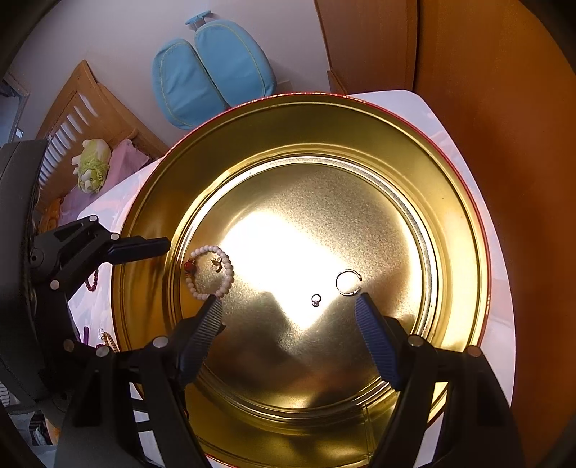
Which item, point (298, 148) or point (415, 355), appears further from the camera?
point (298, 148)

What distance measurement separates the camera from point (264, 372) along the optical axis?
0.164 meters

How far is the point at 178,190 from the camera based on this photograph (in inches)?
7.83

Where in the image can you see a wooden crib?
[77, 104]

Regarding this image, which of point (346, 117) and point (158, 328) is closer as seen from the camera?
point (346, 117)

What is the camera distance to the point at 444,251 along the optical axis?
13.4 centimetres

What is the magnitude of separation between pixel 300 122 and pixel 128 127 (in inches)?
49.04

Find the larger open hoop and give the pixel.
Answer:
(348, 283)

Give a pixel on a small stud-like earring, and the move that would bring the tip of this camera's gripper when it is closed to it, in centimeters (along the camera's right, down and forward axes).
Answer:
(316, 300), offset (2.0, 1.3, 4.4)

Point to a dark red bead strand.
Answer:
[93, 283]

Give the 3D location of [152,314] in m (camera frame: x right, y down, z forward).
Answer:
(-0.134, 0.073, 0.174)

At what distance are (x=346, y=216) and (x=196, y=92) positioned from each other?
783 mm

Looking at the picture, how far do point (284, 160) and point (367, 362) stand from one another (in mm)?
203

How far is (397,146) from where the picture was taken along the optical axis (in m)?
0.139

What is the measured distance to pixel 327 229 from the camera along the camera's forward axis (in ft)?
0.621

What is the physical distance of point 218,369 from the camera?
173 mm

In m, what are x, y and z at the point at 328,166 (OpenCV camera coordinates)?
(0.038, -0.071, 0.206)

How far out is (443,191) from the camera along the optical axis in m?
0.117

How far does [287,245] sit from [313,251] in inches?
0.95

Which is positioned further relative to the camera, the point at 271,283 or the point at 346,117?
the point at 271,283

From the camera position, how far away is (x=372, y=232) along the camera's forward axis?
0.177m
